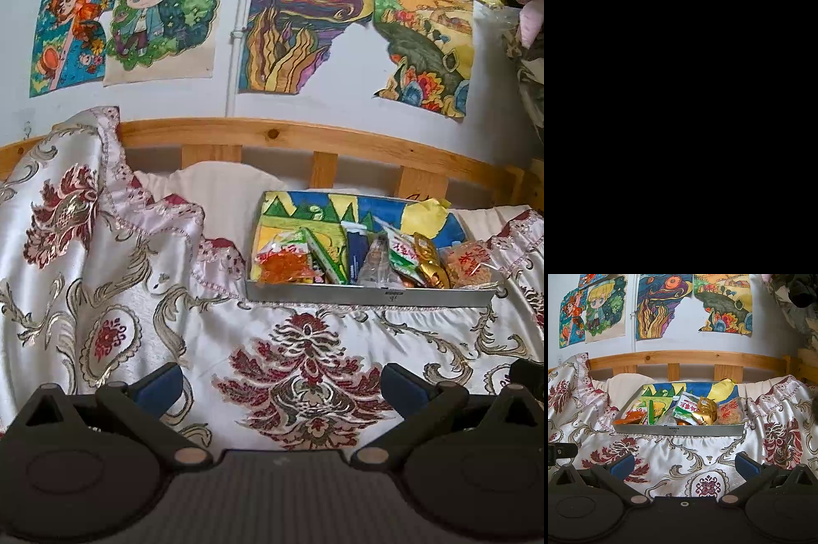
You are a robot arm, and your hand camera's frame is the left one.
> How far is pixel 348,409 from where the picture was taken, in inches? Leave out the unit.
9.8
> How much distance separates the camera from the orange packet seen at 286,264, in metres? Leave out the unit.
0.410
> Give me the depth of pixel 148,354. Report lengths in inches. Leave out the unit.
9.4
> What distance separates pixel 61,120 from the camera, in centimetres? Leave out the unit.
56.7
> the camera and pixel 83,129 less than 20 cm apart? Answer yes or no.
No
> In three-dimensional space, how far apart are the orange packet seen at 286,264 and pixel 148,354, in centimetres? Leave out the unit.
22.4
